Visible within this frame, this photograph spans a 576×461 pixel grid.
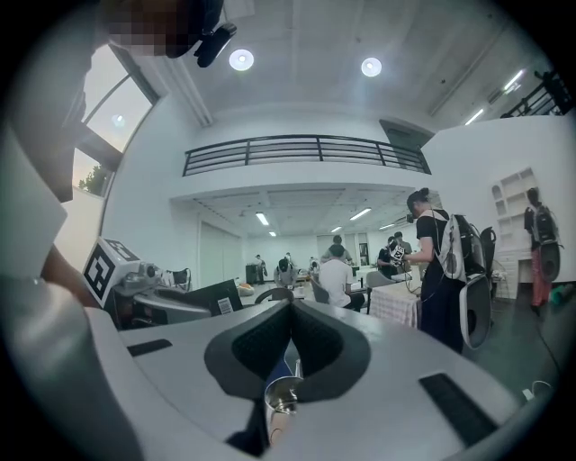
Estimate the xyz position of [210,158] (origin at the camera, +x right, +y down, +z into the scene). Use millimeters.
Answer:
(-1961, -1806, 2846)

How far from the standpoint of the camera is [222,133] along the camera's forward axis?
309.6cm

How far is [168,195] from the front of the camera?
8.045ft

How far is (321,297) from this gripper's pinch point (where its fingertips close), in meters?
1.780

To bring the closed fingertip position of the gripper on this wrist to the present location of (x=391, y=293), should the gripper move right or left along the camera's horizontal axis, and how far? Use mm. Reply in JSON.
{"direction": "right", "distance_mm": 1123}

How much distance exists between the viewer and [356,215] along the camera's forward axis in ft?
15.389

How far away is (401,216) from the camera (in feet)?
18.298

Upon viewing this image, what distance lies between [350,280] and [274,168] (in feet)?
7.826

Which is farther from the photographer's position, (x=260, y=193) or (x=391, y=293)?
(x=260, y=193)

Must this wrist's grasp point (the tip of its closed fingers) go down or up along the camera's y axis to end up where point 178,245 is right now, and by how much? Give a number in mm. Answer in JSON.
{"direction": "down", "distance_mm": 277}

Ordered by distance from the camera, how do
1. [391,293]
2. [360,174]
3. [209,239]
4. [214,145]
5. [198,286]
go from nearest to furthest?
[391,293]
[360,174]
[214,145]
[198,286]
[209,239]

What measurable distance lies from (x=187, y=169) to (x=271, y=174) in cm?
230.1

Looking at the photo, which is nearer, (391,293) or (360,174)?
(391,293)

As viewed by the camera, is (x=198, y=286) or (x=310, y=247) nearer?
(x=198, y=286)

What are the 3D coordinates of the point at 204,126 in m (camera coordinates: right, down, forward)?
(-2.624, -3.267, 3.174)

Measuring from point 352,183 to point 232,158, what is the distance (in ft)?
9.029

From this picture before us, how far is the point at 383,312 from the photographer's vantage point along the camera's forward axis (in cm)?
122.7

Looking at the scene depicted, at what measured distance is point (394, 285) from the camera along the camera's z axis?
143.4 centimetres

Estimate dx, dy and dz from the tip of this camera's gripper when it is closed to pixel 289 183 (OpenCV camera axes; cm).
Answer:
(0.5, -99.6, 243.7)

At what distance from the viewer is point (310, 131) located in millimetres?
3089

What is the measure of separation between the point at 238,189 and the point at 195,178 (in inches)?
43.18

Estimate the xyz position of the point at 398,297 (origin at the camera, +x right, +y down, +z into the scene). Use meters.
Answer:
(1.059, 0.641, 1.038)

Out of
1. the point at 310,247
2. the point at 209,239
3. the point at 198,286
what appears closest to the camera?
the point at 198,286

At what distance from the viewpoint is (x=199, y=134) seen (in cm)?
312.4

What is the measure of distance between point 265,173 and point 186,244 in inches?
107.49

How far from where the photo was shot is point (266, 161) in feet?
9.288

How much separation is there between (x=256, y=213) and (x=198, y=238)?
1.895m
